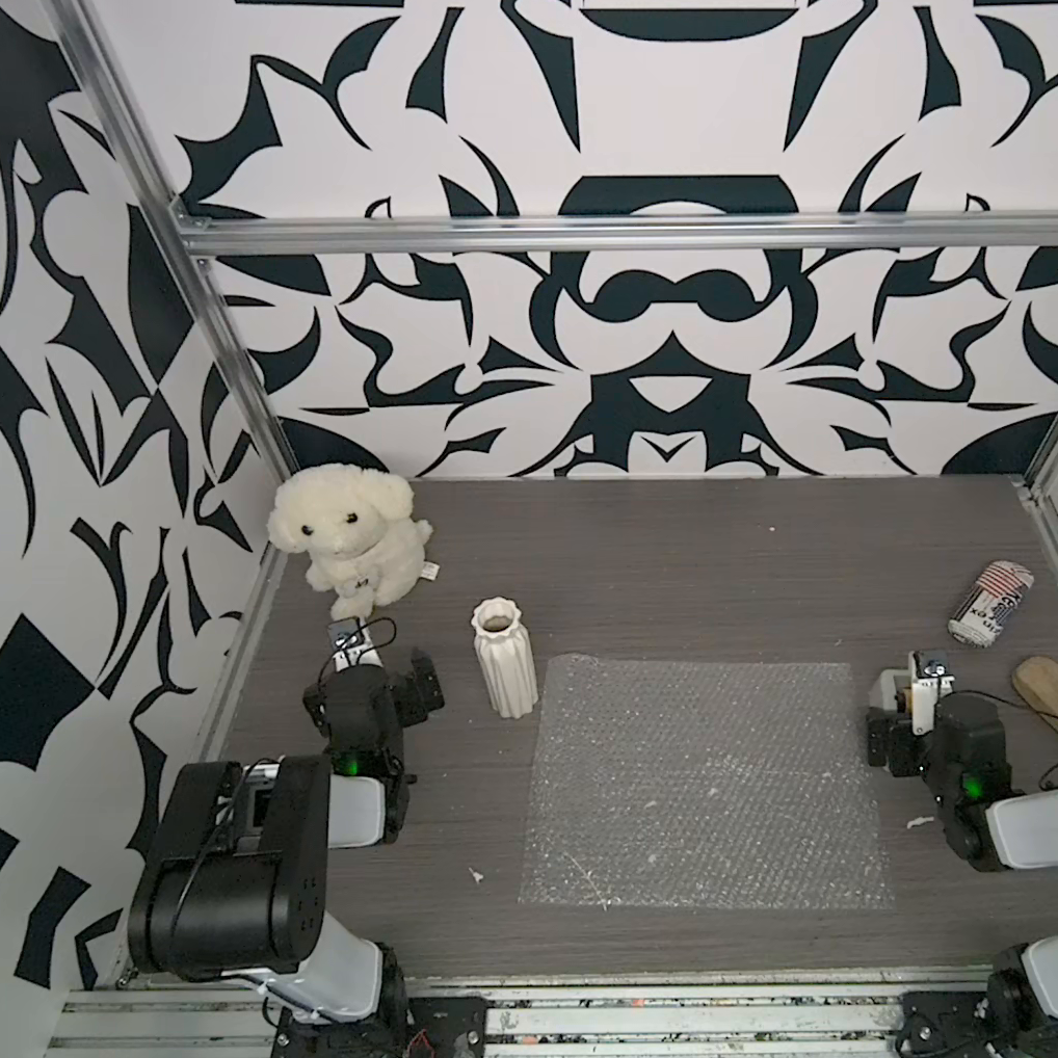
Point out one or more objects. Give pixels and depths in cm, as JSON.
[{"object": "white plush dog toy", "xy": [358, 533], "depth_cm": 94.8}]
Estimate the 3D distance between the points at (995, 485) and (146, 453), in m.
1.189
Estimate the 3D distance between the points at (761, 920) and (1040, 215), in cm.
88.7
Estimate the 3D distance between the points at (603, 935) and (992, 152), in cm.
96.2
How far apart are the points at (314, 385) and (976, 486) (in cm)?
101.9
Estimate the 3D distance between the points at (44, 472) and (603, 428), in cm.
69.4
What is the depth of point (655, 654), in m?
1.024
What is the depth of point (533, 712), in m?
0.973
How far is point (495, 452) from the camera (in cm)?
122.4
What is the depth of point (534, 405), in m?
1.166
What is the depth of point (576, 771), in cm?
92.7
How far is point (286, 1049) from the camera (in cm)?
74.7
